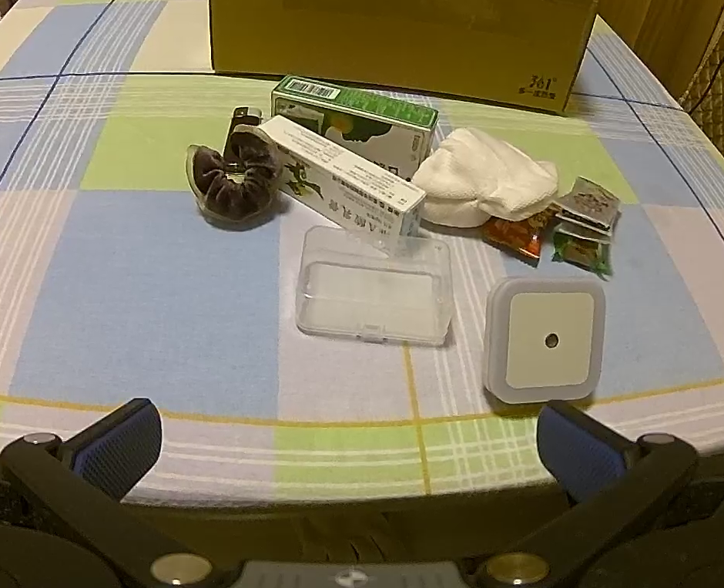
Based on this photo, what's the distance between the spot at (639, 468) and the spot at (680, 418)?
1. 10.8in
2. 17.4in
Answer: 1
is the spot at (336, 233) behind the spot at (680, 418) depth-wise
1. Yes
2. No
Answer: 1
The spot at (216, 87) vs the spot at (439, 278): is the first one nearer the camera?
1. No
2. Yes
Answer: 1
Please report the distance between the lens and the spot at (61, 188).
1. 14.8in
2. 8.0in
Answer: 1
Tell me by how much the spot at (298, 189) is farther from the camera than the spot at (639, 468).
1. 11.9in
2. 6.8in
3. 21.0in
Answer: 1
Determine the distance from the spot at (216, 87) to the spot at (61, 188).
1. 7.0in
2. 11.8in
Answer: 1
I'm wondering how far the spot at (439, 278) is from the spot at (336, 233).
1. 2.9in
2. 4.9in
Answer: 1
